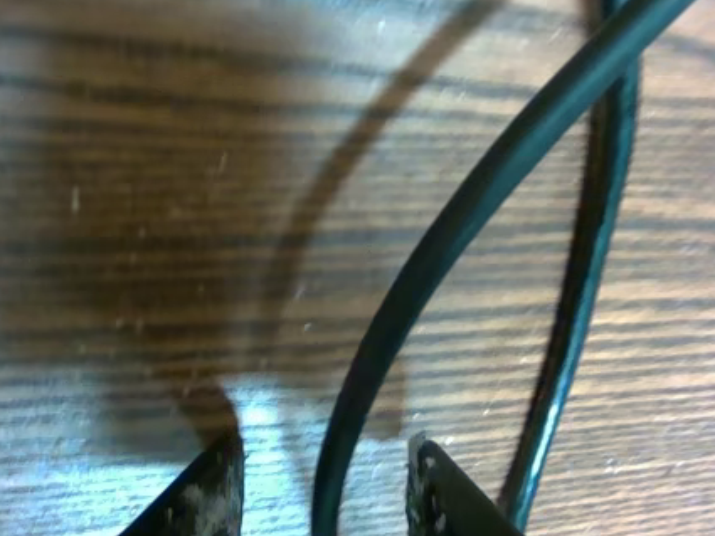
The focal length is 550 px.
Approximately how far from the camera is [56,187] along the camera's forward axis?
0.072 metres

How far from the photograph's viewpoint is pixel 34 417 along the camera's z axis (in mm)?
83

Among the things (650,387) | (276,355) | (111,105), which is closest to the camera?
(111,105)

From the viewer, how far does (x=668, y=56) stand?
91 mm

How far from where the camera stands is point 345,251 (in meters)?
0.087

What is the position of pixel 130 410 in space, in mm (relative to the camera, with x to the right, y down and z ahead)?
(-37, 23, 87)

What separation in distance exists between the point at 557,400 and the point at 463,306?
1.22 inches

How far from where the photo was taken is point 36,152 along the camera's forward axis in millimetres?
70

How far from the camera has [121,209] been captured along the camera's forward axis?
7.6cm

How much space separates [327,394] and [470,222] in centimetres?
3.9

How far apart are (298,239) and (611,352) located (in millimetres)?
69

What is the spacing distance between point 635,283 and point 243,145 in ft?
0.254

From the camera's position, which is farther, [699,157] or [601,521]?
[601,521]

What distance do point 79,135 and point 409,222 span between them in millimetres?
50

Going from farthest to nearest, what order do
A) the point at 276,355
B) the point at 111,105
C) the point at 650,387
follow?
1. the point at 650,387
2. the point at 276,355
3. the point at 111,105

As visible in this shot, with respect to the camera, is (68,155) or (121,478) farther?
(121,478)

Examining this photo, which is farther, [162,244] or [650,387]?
[650,387]

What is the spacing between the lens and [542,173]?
0.302 ft

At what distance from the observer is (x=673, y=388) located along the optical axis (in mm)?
120

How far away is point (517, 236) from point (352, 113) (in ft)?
0.119

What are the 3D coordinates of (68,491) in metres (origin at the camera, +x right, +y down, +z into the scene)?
(-0.049, 0.038, 0.090)

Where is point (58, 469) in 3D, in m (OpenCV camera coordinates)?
(-0.050, 0.034, 0.088)

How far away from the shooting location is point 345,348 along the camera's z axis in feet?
0.308
